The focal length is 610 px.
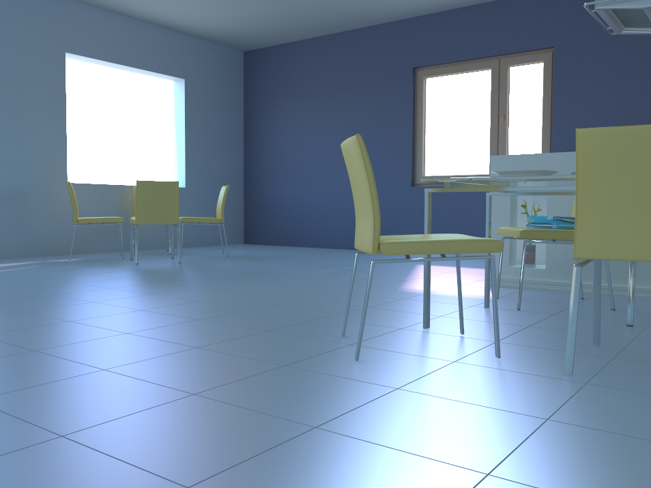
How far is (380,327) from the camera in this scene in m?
2.41

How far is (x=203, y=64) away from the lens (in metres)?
7.32

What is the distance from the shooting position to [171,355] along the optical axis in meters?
1.95

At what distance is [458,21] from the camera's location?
6.07 m

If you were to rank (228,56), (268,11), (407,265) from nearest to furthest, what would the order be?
(407,265), (268,11), (228,56)

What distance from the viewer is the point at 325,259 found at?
5693 millimetres

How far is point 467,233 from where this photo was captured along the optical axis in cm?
611

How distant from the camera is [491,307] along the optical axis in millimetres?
2917

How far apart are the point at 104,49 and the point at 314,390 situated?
225 inches

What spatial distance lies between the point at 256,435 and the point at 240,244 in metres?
6.68

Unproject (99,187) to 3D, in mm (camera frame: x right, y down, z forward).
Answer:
(-2327, -585, 6276)

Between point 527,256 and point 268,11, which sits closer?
point 527,256

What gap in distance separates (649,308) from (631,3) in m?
1.62

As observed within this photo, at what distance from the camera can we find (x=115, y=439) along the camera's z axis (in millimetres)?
1240

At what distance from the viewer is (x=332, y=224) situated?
7117 mm

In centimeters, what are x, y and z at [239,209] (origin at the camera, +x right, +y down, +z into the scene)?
(-112, -45, 791)

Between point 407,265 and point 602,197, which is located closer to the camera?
point 602,197

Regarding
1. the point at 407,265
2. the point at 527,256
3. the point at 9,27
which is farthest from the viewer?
the point at 9,27

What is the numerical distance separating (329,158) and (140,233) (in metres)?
2.30

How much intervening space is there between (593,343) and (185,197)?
5.77 meters

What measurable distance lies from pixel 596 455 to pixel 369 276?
0.85m

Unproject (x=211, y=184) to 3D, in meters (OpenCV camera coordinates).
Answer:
(-1.41, -0.73, 7.49)

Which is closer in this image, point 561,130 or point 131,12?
point 561,130
